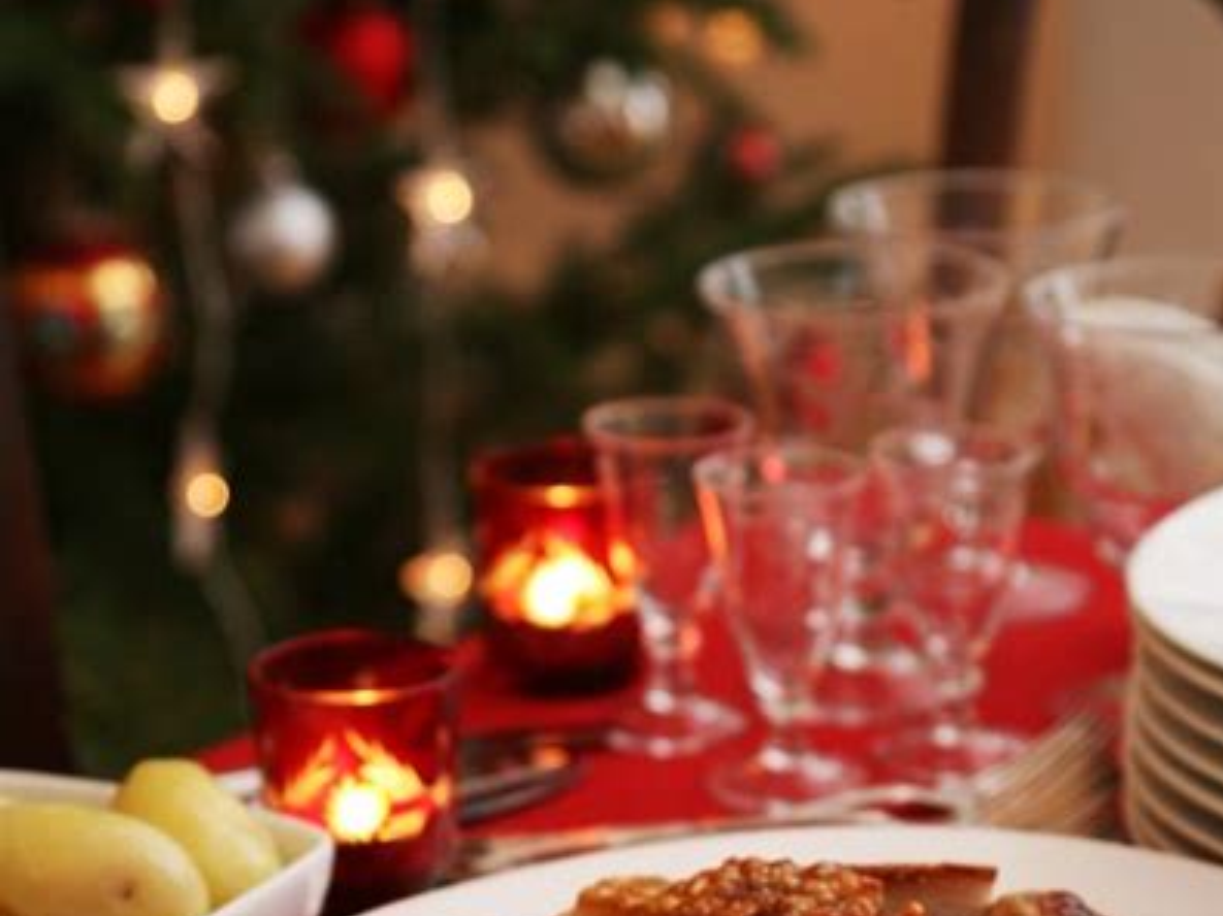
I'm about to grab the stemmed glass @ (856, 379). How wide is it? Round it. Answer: 0.1 m
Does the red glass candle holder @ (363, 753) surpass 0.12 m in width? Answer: no
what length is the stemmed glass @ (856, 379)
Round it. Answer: 0.2 m
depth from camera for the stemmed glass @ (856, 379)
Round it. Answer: 1.5 m
